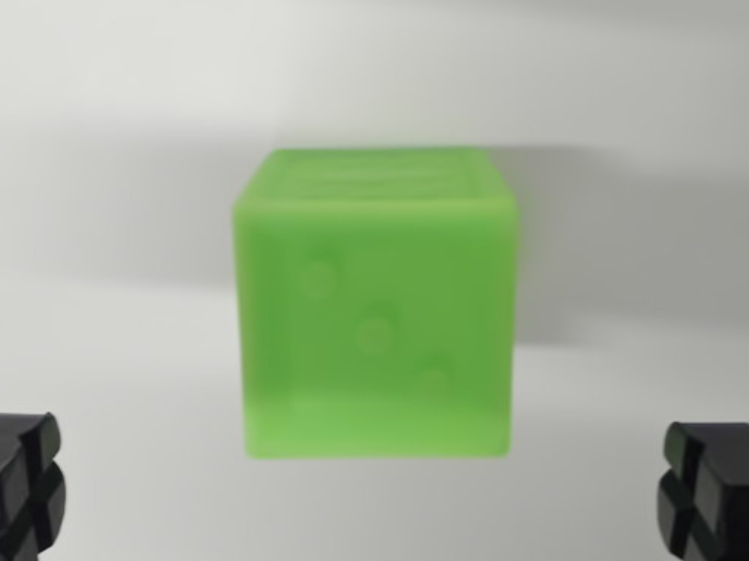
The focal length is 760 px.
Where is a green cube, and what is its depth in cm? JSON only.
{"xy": [377, 252], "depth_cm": 14.8}
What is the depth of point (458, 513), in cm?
22.5
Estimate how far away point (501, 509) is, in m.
0.22
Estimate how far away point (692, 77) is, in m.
0.19
